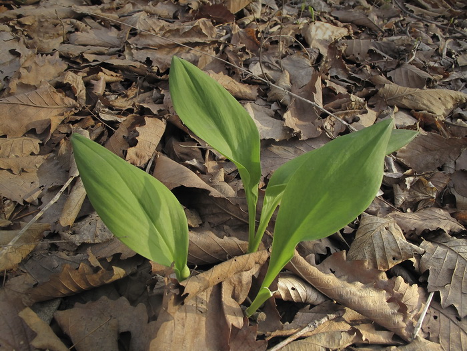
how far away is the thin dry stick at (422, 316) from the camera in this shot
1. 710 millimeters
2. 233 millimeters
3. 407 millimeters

3. 407 millimeters

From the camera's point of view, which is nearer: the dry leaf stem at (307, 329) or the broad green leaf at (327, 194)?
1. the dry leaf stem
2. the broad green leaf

2. the broad green leaf

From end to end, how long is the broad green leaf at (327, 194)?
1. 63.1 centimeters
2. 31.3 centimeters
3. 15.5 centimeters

3. 15.5 centimeters

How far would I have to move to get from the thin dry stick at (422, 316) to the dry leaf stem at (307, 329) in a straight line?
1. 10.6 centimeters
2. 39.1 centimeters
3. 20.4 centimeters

1. 10.6 centimeters

